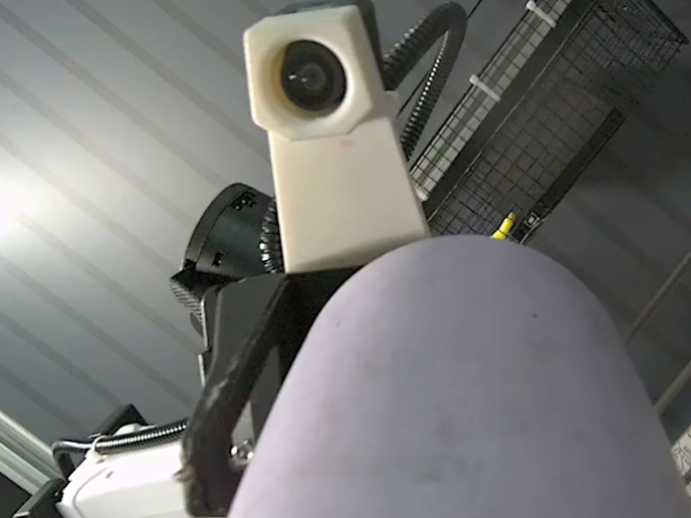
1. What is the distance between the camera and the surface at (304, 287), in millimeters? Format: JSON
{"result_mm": 209}
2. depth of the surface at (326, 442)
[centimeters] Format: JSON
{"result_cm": 8.8}
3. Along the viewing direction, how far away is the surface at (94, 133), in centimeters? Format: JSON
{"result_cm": 79.4}
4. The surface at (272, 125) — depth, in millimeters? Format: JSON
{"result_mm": 203}
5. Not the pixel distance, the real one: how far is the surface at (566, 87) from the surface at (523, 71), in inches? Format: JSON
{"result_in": 1.8}
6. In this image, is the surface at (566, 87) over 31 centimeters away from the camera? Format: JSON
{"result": true}
